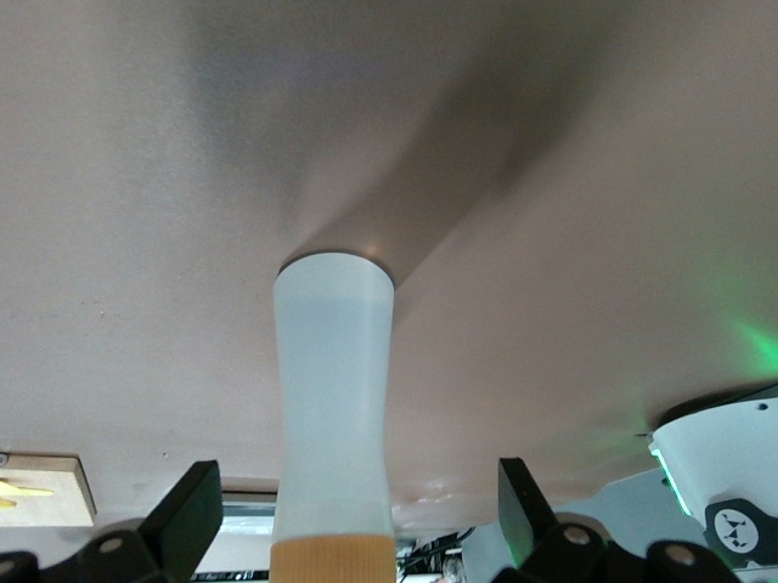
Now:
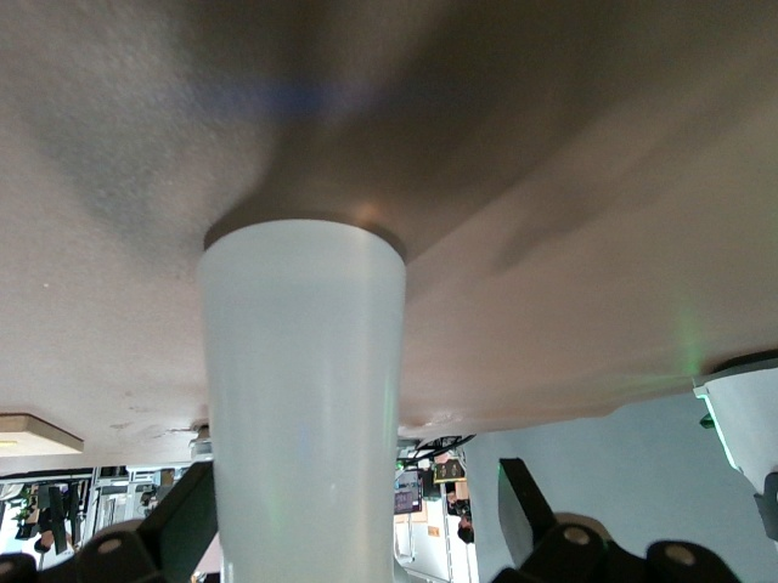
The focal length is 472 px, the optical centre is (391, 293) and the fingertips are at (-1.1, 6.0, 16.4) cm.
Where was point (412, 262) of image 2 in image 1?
[400, 288]
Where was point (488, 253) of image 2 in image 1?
[449, 281]
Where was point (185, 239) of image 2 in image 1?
[266, 264]
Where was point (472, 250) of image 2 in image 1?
[437, 280]
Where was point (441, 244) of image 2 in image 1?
[417, 274]
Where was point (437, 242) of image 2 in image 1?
[414, 271]
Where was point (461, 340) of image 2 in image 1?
[441, 370]
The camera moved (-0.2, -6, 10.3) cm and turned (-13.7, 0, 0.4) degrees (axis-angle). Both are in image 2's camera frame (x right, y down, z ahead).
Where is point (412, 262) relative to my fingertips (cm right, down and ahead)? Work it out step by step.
Same point in image 1: (400, 288)
Lens distortion: small
Corrected for the turn = (400, 288) rotated by (13.7, 0, -0.4) degrees = (400, 173)
Shift in y = 173 − 262 = -89 px
Pixels from centre = 173 − 293 = -120 px
Depth = (focal length × move down − pixels from centre × move ahead) / shift = (472 × (-6) − (-120) × 10.3) / (-89) = (-2832 − (-1236)) / (-89) = -1596 / (-89) = 17.9 cm
Right of the camera = (x − centre x) × depth / focal length = (412 − 391) × 17.9 / 472 = 0.8 cm
Down from the camera = (y − centre y) × depth / focal length = (262 − 293) × 17.9 / 472 = -1.2 cm
Offset = (right, down, depth) − fingertips = (0.8, -1.2, 17.9) − (-1.1, 6.0, 16.4) = (1.9, -7.2, 1.5) cm
Between the fingers? no
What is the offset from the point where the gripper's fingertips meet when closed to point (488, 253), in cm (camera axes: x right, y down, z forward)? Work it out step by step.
Same point in image 1: (449, 281)
Lens distortion: small
Corrected for the turn = (449, 281) rotated by (13.7, 0, -0.4) degrees = (451, 165)
Shift in y = 165 − 253 = -88 px
Pixels from centre = 165 − 293 = -128 px
Depth = (focal length × move down − pixels from centre × move ahead) / shift = (472 × (-6) − (-128) × 10.3) / (-88) = (-2832 − (-1318.4)) / (-88) = -1513.6 / (-88) = 17.2 cm
Right of the camera = (x − centre x) × depth / focal length = (488 − 391) × 17.2 / 472 = 3.5 cm
Down from the camera = (y − centre y) × depth / focal length = (253 − 293) × 17.2 / 472 = -1.5 cm
Offset = (right, down, depth) − fingertips = (3.5, -1.5, 17.2) − (-1.1, 6.0, 16.4) = (4.6, -7.5, 0.8) cm
Between the fingers? no
